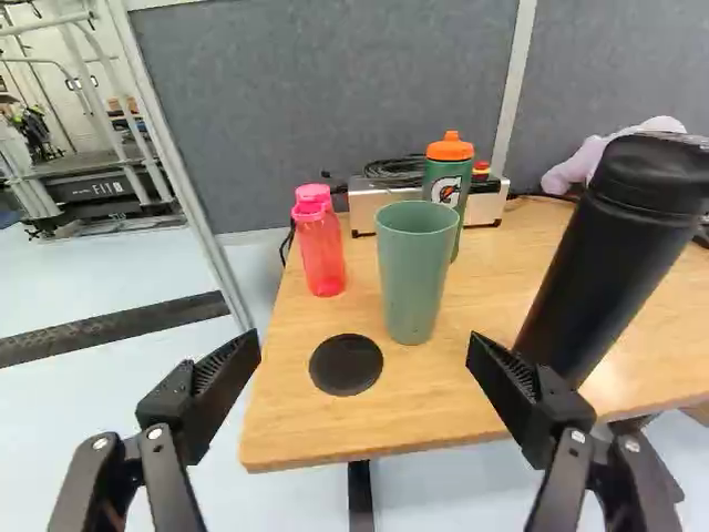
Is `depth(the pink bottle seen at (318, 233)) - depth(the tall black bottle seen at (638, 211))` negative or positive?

Positive

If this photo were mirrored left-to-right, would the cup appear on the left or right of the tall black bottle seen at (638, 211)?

Right

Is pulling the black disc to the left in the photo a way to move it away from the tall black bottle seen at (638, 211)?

Yes

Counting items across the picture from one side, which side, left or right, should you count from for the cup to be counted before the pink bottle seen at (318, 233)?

Right

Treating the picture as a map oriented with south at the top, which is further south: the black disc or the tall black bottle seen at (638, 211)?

The tall black bottle

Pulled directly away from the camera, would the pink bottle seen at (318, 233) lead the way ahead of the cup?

Yes

